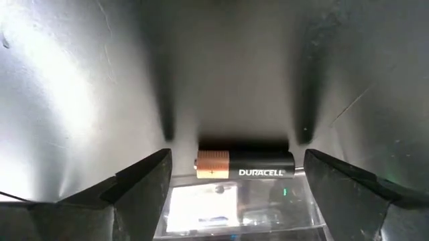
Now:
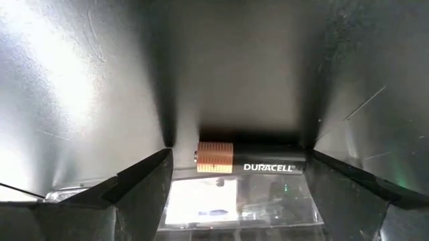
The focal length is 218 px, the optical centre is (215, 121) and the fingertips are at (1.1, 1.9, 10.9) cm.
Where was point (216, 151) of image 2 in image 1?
[213, 158]
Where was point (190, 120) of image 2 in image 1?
[189, 129]
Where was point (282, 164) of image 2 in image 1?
[274, 169]
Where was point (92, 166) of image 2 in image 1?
[96, 174]
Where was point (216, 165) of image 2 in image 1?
[214, 171]
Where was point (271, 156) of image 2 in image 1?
[264, 162]
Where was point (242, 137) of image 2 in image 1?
[237, 146]
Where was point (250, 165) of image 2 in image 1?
[244, 171]
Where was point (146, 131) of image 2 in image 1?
[147, 137]
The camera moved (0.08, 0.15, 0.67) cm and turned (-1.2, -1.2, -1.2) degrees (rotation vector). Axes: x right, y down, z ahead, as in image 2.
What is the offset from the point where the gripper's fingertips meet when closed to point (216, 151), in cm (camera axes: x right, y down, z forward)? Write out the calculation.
Same point in image 1: (213, 158)
Lens distortion: small
Without the rotation = (213, 158) rotated by (1.2, 1.2, 1.2) degrees = (217, 153)
Shift in y = 153 - 151 = 2 px, too small to triangulate
Depth ~ 9.9 cm
Right of the camera = (x - centre x) * depth / focal length = (216 - 215) * 9.9 / 218 = 0.0 cm
Down from the camera = (y - centre y) * depth / focal length = (151 - 121) * 9.9 / 218 = 1.4 cm
From the fingertips = (right, down, depth) - fingertips = (0.0, 1.4, 9.9) - (1.1, 1.9, 10.9) = (-1.1, -0.5, -1.0) cm
Between the fingers? yes
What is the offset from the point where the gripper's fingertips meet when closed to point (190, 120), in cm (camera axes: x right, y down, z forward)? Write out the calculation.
Same point in image 1: (189, 129)
Lens distortion: small
Without the rotation = (189, 129) rotated by (1.2, 1.2, 1.2) degrees = (194, 124)
Shift in x = 194 - 190 = 4 px, too small to triangulate
Depth ~ 9.1 cm
Right of the camera = (x - centre x) * depth / focal length = (190 - 215) * 9.1 / 218 = -1.0 cm
Down from the camera = (y - centre y) * depth / focal length = (120 - 121) * 9.1 / 218 = 0.0 cm
From the fingertips = (right, down, depth) - fingertips = (-1.0, 0.0, 9.1) - (1.1, 1.9, 10.9) = (-2.1, -1.9, -1.8) cm
Between the fingers? no
